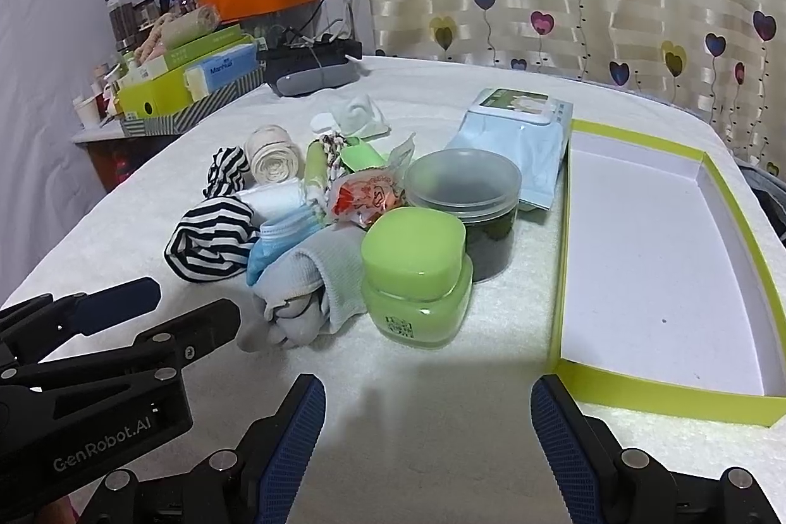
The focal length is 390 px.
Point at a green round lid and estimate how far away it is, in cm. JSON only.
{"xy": [411, 251], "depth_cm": 17.7}
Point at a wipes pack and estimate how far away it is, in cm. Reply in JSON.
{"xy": [523, 126], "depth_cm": 25.5}
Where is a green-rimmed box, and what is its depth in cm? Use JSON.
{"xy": [667, 313], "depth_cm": 21.0}
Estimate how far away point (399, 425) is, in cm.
17.7
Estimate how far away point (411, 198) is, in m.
0.213
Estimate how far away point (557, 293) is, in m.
0.228
